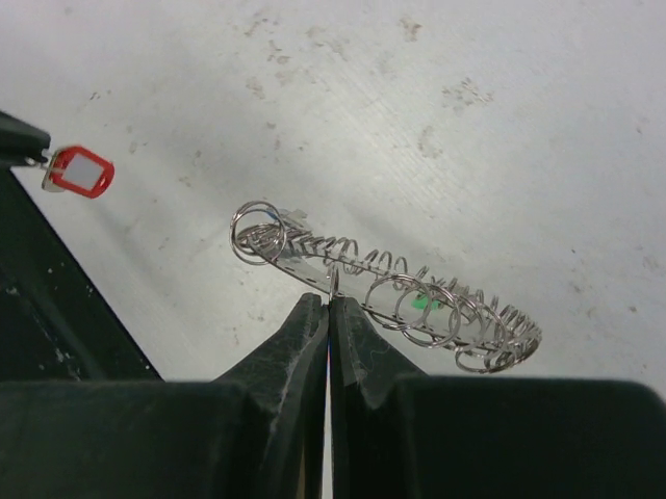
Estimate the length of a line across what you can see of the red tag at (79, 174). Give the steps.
Real span ≈ 2.1 cm
Edges: (73, 191), (89, 151)
Span in pixels = √((89 − 73)² + (191 − 151)²) = 43 px
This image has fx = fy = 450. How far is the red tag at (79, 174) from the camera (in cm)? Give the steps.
Depth = focal length × real span / span in pixels = 450 × 2.1 / 43 = 22.0 cm
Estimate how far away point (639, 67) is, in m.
0.329
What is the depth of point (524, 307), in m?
0.344
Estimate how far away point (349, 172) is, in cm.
36.6
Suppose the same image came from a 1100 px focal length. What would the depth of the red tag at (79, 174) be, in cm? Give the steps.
Depth = focal length × real span / span in pixels = 1100 × 2.1 / 43 = 53.7 cm
